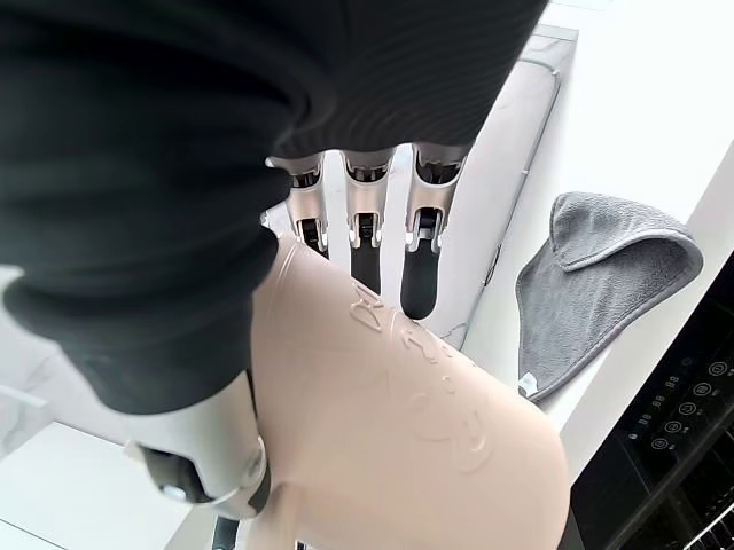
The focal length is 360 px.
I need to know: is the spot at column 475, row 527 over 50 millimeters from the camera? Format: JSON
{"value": true}
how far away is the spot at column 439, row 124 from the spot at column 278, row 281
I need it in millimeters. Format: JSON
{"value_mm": 58}
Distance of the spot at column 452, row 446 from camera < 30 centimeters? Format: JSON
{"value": true}
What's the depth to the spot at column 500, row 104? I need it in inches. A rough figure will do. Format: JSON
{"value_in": 21}
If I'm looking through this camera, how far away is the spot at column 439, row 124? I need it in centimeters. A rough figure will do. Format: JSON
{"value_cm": 8}
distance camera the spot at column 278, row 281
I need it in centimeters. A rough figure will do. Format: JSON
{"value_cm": 10}
